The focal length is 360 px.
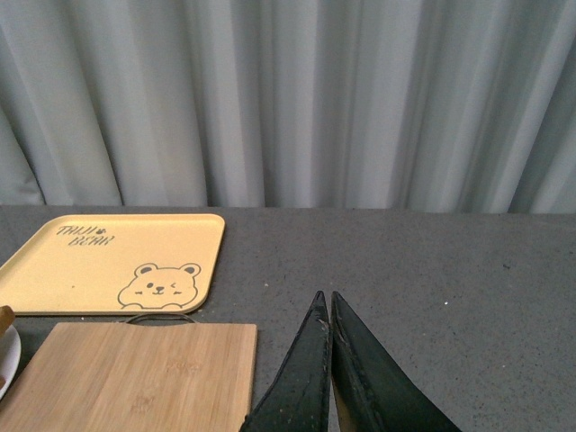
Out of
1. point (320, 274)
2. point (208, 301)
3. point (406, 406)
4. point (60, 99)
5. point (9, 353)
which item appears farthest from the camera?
point (60, 99)

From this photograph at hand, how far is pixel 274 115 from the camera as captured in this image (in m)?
0.630

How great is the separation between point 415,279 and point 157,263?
1.244 ft

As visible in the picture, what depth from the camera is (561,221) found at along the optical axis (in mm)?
643

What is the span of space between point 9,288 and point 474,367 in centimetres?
60.3

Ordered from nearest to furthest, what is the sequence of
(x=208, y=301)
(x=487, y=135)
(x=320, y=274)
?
1. (x=208, y=301)
2. (x=320, y=274)
3. (x=487, y=135)

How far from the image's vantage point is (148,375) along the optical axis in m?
0.363

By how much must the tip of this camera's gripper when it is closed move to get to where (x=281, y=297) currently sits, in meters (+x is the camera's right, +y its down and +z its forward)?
(-0.017, 0.080, 0.380)

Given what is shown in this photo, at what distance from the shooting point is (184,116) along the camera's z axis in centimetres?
59.3

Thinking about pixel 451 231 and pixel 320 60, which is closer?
pixel 320 60

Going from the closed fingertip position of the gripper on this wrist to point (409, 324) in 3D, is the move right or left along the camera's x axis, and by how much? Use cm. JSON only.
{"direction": "right", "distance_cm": 14.2}

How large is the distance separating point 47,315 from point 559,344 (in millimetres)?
627

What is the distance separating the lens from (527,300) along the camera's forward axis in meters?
0.477

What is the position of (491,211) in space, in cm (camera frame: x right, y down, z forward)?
(38.8, -1.6, 68.0)

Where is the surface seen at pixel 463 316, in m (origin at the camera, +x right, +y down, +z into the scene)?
(0.223, 0.122, 0.452)

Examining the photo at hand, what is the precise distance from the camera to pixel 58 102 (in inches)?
22.01

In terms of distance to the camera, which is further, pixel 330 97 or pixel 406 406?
pixel 330 97

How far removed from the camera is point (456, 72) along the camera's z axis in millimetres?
570

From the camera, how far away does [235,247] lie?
576 mm

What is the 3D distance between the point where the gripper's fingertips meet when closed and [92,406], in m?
0.346

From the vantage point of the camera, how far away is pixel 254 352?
0.388m

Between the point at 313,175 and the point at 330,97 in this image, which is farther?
the point at 313,175

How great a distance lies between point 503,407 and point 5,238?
2.454ft

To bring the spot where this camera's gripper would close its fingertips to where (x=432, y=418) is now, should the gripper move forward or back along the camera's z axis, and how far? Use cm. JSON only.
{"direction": "back", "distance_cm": 4.1}

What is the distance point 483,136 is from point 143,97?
581mm

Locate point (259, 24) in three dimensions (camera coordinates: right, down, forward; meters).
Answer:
(-0.044, -0.300, 0.545)

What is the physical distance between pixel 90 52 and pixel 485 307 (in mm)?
683
